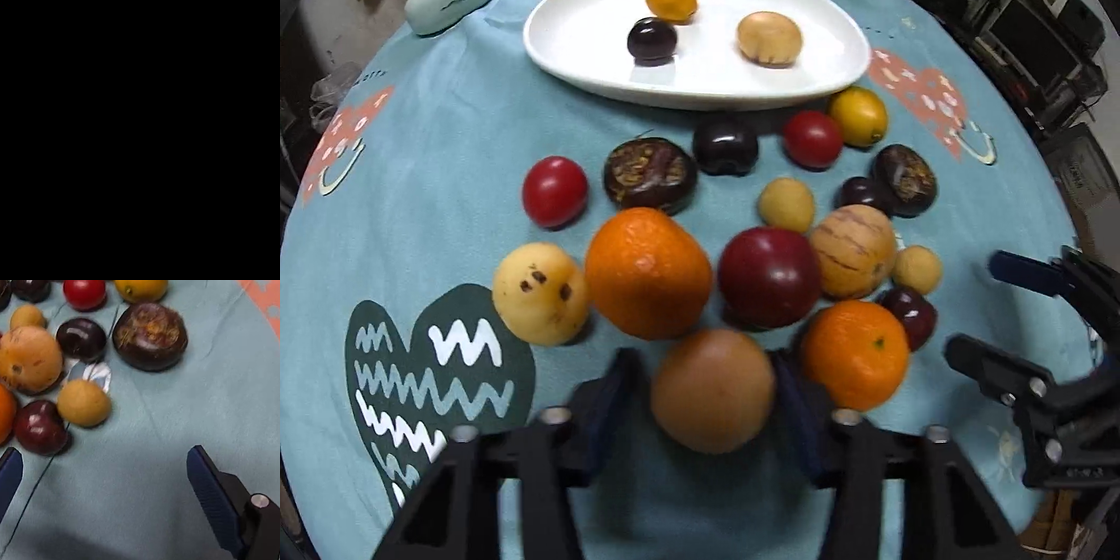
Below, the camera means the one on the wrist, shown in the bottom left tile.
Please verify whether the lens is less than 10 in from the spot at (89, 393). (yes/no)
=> Yes
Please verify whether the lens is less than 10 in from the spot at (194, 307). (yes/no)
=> Yes
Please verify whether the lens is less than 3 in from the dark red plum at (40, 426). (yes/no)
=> No
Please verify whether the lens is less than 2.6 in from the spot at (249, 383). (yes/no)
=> No
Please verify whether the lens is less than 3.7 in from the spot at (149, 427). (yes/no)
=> No
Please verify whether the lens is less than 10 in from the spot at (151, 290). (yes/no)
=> Yes
